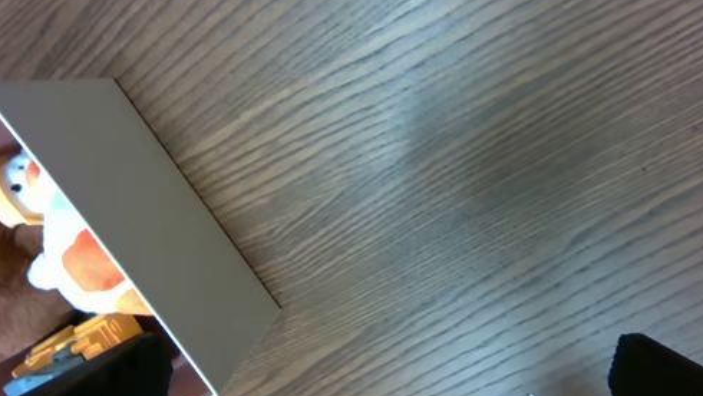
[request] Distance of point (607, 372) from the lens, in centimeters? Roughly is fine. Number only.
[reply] 29
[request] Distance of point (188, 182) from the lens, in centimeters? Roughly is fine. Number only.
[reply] 32
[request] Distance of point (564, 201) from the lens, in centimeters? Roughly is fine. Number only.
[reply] 27
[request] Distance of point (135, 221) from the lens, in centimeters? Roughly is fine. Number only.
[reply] 27
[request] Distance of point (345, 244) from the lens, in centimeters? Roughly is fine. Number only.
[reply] 31
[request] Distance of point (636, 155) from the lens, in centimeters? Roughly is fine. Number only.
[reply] 25
